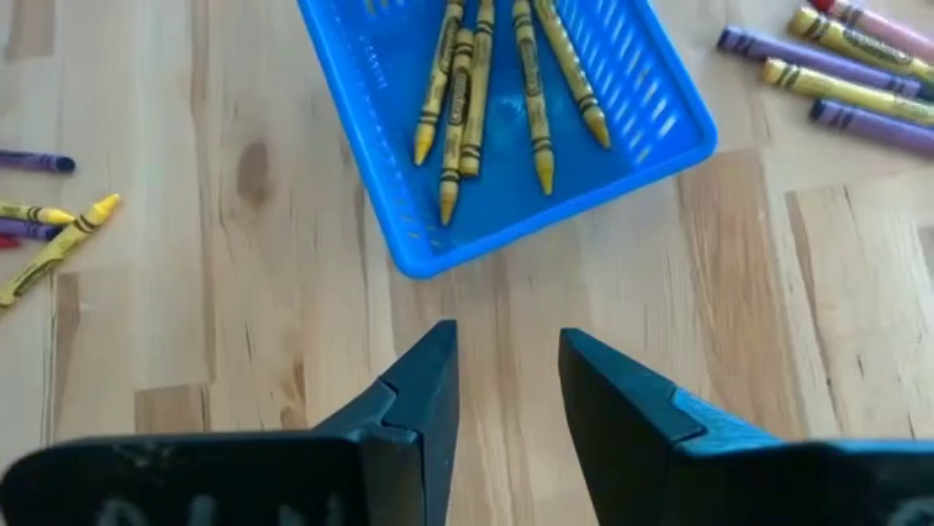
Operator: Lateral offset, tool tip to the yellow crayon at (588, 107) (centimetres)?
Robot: Estimate: 3.9 cm right.
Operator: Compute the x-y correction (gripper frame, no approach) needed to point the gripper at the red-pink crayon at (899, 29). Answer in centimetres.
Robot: The gripper should go 16.5 cm right and 7.8 cm up.
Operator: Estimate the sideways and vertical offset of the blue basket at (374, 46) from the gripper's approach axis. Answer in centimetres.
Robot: The sideways and vertical offset from the gripper's axis to the blue basket at (374, 46) is 6.1 cm left and 7.4 cm up.
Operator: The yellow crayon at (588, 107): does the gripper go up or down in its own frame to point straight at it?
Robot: In the gripper's frame, pointing straight at the yellow crayon at (588, 107) requires the gripper to move up.
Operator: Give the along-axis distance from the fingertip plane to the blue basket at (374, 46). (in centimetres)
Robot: The blue basket at (374, 46) is 16.0 cm ahead.
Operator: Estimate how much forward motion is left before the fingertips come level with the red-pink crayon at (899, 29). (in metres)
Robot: 0.122 m along the approach axis.
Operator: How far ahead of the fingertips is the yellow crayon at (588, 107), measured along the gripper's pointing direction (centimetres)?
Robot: 12.4 cm along the approach axis.
